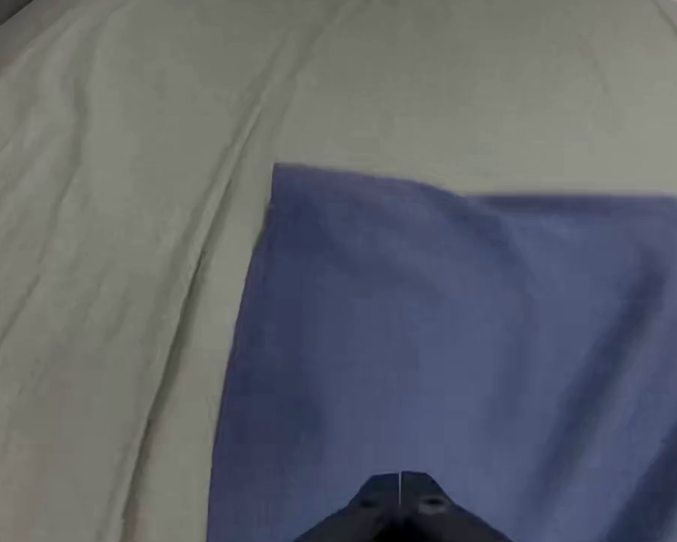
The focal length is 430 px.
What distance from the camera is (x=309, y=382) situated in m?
0.186

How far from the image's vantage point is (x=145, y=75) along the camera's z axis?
1.097ft

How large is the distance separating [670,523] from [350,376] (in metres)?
0.178

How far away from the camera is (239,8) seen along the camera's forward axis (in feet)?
1.335

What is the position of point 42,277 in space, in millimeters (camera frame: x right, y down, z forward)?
(-178, 1, 221)

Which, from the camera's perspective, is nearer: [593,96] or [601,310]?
[601,310]

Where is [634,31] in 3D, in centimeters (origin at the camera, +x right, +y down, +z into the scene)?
(40.1, -35.1, 44.6)

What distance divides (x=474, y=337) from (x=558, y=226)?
10.0 centimetres

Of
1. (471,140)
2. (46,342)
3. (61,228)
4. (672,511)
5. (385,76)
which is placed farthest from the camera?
(385,76)

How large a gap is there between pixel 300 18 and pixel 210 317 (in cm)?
33.0

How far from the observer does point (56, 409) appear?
17.9 centimetres

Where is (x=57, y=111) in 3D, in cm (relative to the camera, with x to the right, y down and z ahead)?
(-25.1, -14.2, 31.5)

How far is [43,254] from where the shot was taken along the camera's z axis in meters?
0.230

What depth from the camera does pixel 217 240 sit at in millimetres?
232

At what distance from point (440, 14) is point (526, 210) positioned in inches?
11.25

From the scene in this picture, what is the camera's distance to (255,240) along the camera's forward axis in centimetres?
23.1

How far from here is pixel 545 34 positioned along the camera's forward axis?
1.297 ft

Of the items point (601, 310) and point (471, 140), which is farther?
point (471, 140)

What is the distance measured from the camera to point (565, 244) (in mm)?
231

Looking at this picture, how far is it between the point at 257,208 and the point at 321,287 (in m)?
0.066

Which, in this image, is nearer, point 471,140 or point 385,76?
point 471,140

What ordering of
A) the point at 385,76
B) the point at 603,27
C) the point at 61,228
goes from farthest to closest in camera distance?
the point at 603,27 > the point at 385,76 > the point at 61,228

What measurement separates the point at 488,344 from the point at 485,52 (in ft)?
0.979
